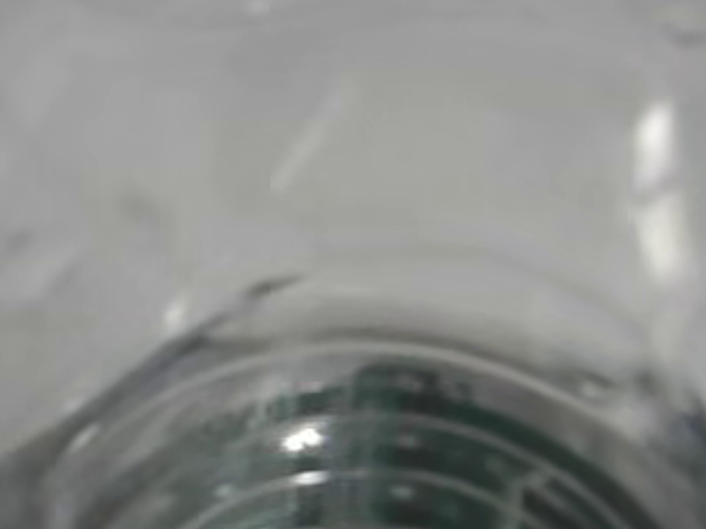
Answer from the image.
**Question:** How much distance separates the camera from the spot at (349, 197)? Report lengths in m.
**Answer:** The spot at (349, 197) sits about 0.301 m away.

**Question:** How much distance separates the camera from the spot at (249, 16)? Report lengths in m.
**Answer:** The spot at (249, 16) sits about 0.397 m away.

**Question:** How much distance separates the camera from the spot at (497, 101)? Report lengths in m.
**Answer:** The spot at (497, 101) sits about 0.364 m away.

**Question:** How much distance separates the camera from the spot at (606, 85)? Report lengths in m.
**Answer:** The spot at (606, 85) sits about 0.385 m away.

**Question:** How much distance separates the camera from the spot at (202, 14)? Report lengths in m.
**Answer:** The spot at (202, 14) sits about 0.392 m away.

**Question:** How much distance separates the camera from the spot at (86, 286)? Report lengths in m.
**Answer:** The spot at (86, 286) sits about 0.252 m away.

